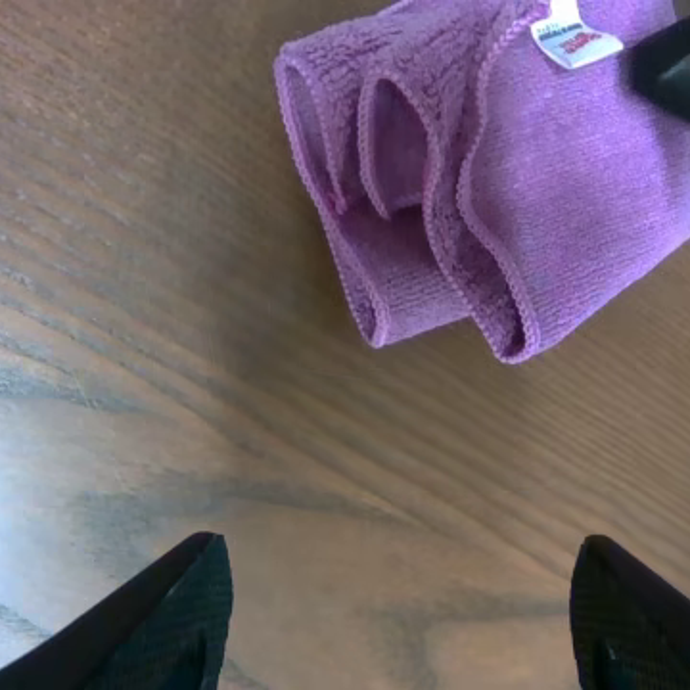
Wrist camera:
Input: Suppose the gripper doesn't move. Would the cloth @ (499, 175) need to move left to come in line with it?
Output: yes
Input: With fingertips that can travel 0.25 meters in a straight line, would the gripper fail to reach the white tag @ (575, 46)?
Output: no
Input: To bring the white tag @ (575, 46) over to the cloth @ (499, 175), does the robot need to move it down or up in the image?
Output: down
